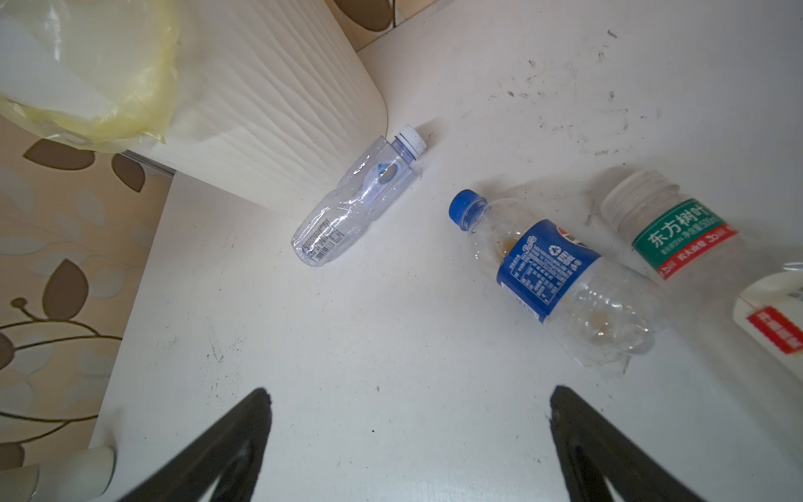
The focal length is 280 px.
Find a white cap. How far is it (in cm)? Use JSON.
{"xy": [411, 142], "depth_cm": 29.7}
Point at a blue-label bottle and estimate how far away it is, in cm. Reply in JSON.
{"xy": [552, 273], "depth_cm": 17.5}
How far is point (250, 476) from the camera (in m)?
0.09
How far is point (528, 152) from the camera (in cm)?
27.4
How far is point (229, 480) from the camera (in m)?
0.08
